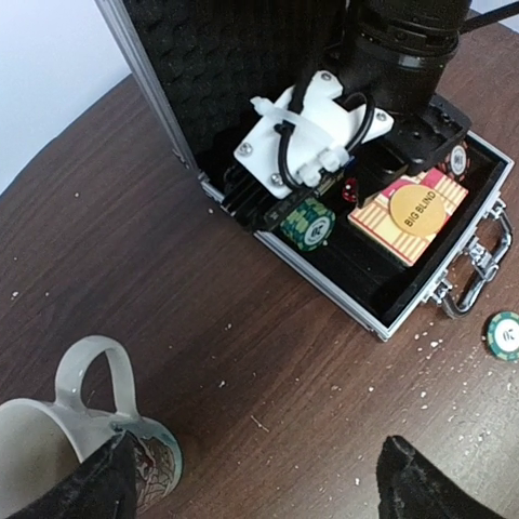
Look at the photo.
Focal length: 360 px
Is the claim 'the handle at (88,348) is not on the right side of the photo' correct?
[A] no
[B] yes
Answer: [B] yes
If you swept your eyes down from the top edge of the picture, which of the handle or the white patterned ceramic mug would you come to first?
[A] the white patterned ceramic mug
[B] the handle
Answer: [B] the handle
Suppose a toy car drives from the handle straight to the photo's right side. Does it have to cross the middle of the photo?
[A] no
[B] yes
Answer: [B] yes
